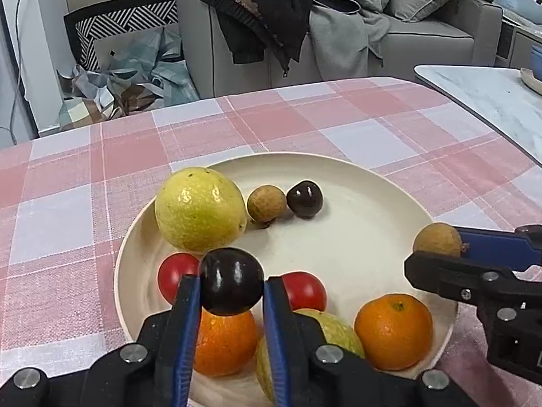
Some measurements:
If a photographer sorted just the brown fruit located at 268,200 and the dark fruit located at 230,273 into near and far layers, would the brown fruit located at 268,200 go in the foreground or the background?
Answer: the background
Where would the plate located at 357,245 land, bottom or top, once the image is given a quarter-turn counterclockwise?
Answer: top
